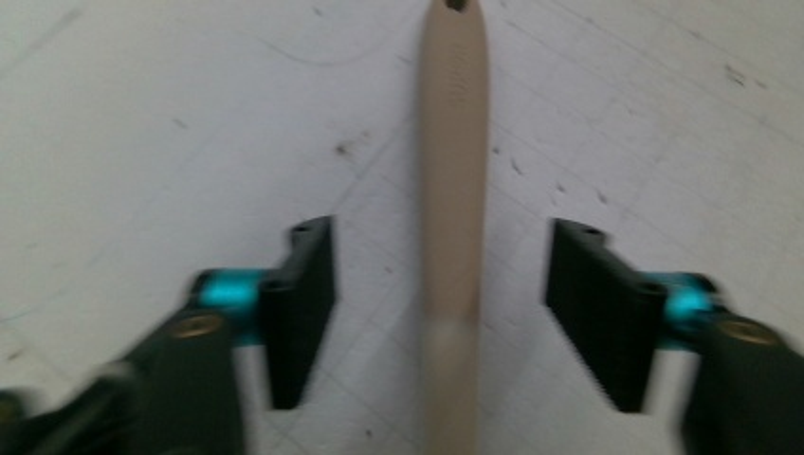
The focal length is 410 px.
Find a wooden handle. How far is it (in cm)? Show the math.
Location: (454, 50)
Edge pixels: (423, 227), (482, 227)
Size in the image = 482 - 423 = 59 px
True size ≈ 1.8 cm
Distance from the camera = focal length × true size / size in the image = 410 × 1.8 / 59 = 12.5 cm
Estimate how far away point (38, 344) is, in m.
0.119
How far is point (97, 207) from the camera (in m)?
0.132
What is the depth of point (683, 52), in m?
0.152
